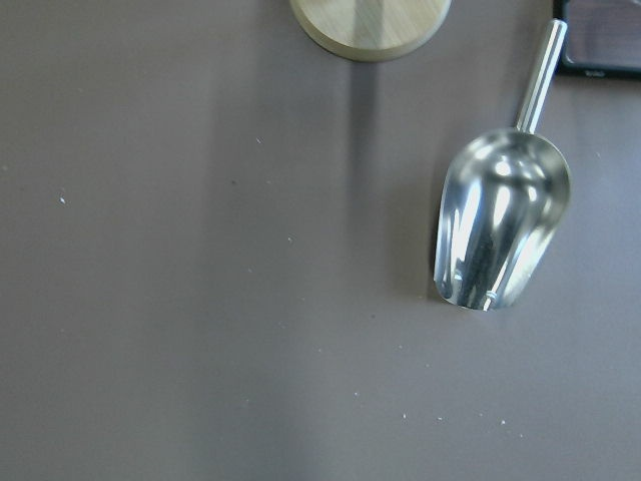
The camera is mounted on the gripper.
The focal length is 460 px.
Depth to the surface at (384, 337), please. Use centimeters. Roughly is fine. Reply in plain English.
Estimated at 39 centimeters.
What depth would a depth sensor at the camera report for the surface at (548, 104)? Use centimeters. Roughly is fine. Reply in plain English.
41 centimeters, roughly.
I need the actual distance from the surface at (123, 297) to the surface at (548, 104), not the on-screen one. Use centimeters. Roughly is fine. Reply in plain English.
They're about 41 centimeters apart.
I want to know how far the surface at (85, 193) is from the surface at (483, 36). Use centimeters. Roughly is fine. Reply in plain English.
Close to 38 centimeters.
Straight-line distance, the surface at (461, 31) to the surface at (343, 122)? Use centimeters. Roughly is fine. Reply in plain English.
Around 14 centimeters.
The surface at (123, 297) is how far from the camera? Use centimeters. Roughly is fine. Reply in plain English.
39 centimeters, roughly.
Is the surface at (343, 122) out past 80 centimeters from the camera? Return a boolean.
false
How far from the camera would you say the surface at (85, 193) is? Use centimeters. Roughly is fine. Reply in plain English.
It's roughly 40 centimeters from the lens.
